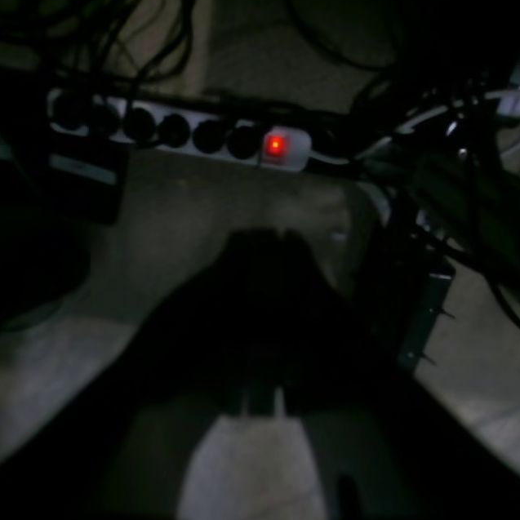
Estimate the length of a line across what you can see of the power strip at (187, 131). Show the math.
Physical span ≈ 31.3 cm
Endpoints: (47, 107), (309, 152)
Apparent span = √((309 - 47)² + (152 - 107)²) = 266 px
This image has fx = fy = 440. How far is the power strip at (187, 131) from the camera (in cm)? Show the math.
Depth = focal length × physical span / apparent span = 440 × 31.3 / 266 = 51.8 cm
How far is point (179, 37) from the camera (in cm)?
56.9
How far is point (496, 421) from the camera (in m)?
0.812
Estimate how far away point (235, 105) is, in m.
0.537
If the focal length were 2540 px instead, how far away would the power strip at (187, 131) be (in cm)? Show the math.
Depth = focal length × physical span / apparent span = 2540 × 31.3 / 266 = 298.9 cm
